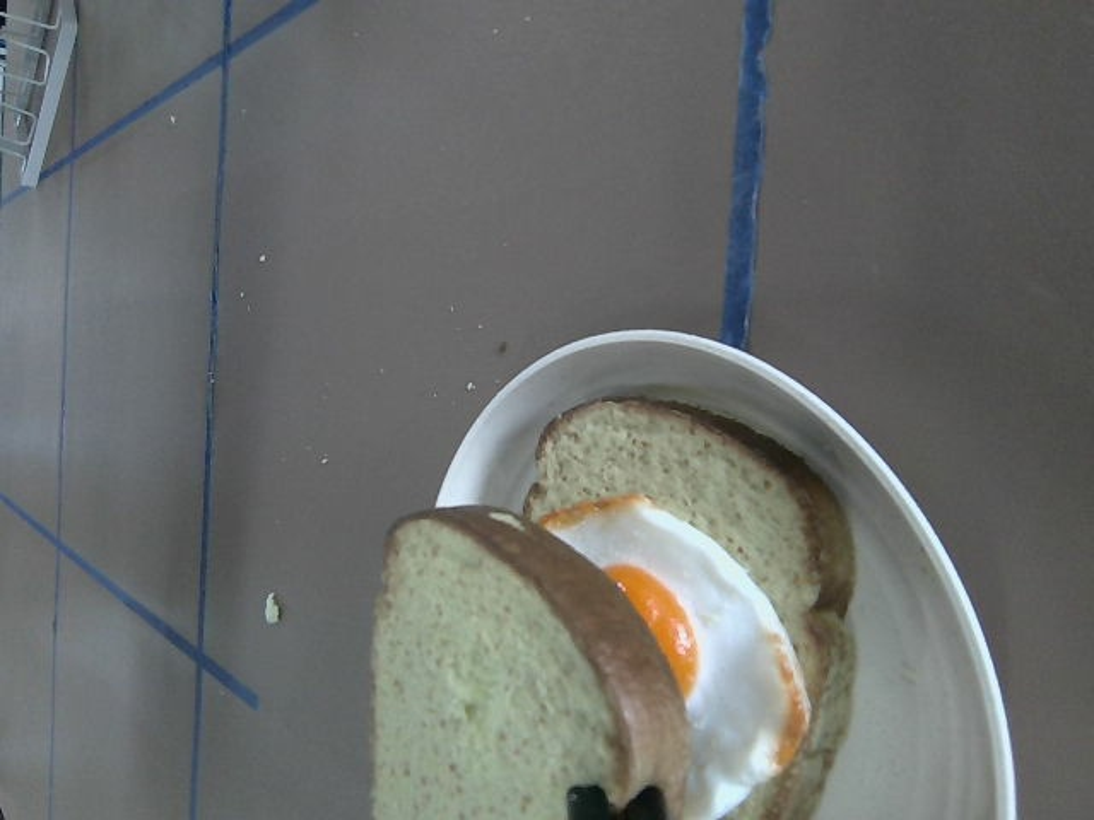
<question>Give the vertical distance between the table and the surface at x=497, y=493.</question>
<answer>0.8 inches</answer>
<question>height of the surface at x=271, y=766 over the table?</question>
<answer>0.0 inches</answer>
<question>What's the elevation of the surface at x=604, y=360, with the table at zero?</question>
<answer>1.0 inches</answer>
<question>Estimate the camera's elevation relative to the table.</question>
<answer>7.8 inches</answer>
